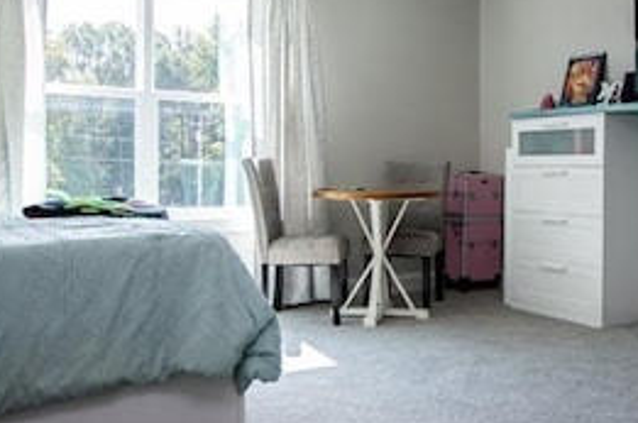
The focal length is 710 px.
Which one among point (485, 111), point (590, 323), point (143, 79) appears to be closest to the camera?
point (590, 323)

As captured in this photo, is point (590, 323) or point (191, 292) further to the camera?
point (590, 323)

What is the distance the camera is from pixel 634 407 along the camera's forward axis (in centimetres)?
254

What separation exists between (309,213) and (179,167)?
87cm

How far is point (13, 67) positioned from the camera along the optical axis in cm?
406

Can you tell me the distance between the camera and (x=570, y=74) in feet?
14.7

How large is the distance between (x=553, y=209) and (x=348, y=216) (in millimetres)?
1563

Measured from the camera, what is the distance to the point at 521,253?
14.3 feet

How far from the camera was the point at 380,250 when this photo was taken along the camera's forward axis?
4151 millimetres

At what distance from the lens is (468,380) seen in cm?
296

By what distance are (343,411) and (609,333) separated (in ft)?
5.89

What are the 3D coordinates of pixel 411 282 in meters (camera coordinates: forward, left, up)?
(5.16, -0.71, -0.51)

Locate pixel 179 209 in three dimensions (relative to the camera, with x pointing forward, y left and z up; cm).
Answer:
(466, 83, 3)

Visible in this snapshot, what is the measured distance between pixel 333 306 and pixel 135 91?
1.78 metres

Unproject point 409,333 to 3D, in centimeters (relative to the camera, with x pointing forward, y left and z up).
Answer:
(381, -51, -65)

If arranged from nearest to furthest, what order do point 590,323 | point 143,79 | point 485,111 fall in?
point 590,323, point 143,79, point 485,111

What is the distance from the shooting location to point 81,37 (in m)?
4.42

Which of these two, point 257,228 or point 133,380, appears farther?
point 257,228

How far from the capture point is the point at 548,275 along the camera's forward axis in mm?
4156

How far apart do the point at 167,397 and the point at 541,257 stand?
262 centimetres

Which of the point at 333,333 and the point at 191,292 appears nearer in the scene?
the point at 191,292

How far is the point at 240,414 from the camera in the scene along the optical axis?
2449 mm

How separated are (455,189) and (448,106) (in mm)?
762
